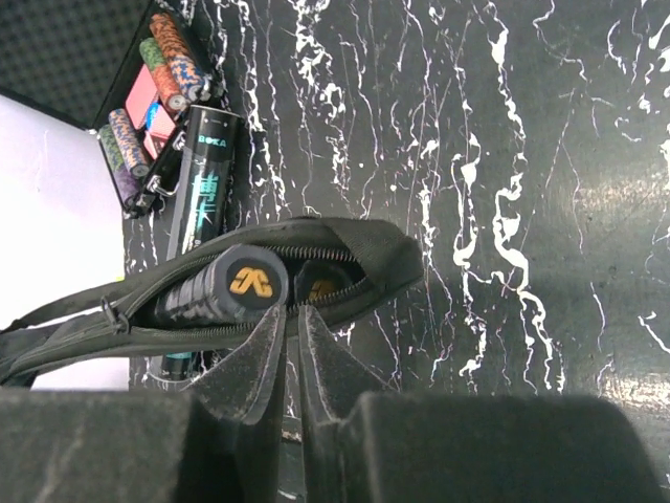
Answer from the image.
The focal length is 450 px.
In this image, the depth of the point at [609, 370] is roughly 14.1 inches.
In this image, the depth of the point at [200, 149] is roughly 23.1 inches.
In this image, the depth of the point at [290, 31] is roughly 22.4 inches.
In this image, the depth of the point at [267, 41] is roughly 23.4 inches.
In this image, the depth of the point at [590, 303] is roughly 14.4 inches.
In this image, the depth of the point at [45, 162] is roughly 31.4 inches.
